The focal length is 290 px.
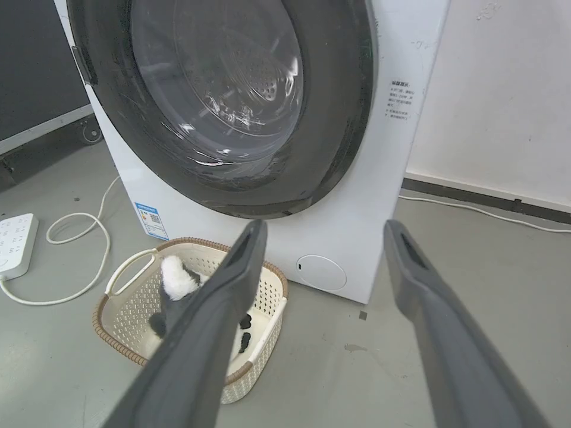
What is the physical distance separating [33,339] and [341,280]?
2.127 ft

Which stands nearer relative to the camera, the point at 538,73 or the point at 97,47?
the point at 97,47

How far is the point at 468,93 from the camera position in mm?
750

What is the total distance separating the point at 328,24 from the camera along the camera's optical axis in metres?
0.314

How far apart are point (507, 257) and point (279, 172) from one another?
718 millimetres

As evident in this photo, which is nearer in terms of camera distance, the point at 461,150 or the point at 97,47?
the point at 97,47

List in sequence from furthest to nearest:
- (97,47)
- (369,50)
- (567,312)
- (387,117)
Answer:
(567,312) > (97,47) > (387,117) > (369,50)

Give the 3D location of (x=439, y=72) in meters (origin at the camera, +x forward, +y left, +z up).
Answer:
(0.752, -0.420, 0.389)

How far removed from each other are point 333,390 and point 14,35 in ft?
4.351

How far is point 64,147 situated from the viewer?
1.312 meters

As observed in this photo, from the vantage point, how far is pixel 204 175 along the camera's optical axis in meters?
0.534

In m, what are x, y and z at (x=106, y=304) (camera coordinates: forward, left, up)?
(0.521, 0.301, -0.153)

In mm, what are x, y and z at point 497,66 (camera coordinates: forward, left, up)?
(685, -546, 382)

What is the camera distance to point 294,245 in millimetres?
601

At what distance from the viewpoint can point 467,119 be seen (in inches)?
31.06

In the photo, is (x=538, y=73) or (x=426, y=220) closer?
(x=538, y=73)

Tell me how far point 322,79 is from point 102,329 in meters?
0.491

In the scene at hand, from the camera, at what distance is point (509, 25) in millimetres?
625

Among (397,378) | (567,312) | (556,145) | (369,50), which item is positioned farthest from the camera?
(556,145)

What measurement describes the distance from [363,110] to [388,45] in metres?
0.079

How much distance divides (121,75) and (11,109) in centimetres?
77.3

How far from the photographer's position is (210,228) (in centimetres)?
68.1

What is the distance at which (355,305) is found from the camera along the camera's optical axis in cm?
66.4
